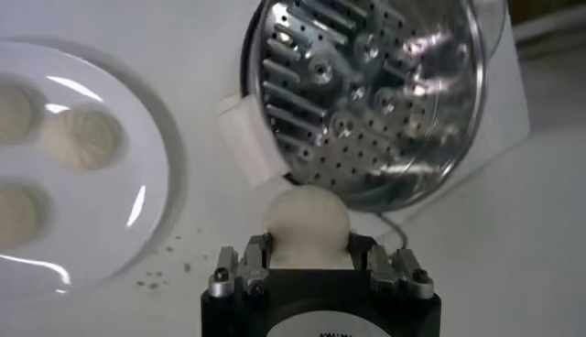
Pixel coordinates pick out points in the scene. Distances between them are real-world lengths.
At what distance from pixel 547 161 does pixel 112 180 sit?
96.0 centimetres

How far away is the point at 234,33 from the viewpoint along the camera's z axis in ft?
1.532

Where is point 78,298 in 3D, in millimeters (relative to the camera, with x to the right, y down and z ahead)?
(-312, 185, 425)

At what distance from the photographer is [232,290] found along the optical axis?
0.145 m

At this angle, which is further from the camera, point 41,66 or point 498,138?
point 498,138

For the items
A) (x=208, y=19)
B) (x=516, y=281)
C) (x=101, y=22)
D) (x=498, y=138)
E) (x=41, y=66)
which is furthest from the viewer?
(x=516, y=281)

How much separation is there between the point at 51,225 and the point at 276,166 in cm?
34.1

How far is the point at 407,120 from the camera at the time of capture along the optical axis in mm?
427

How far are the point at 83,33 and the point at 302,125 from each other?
0.319 meters

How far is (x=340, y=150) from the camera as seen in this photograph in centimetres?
38.8

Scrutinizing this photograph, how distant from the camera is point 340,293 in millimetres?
146

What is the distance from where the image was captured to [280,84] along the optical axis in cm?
35.1

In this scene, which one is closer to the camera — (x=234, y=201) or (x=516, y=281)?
(x=234, y=201)

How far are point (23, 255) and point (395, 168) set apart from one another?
0.515 m

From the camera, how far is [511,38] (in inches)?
27.83

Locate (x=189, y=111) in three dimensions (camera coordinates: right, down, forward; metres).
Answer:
(-0.162, -0.089, 0.455)

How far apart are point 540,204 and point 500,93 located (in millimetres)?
303

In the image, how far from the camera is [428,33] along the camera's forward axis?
1.328 ft

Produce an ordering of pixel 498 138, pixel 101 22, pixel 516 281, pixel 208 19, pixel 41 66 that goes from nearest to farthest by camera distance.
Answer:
pixel 41 66
pixel 101 22
pixel 208 19
pixel 498 138
pixel 516 281

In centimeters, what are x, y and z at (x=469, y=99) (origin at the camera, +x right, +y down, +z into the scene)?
(22.4, -9.1, 38.6)

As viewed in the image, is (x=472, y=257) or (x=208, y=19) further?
(x=472, y=257)

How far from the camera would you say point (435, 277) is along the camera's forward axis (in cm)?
68.8

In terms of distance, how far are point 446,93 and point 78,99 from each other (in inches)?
19.64
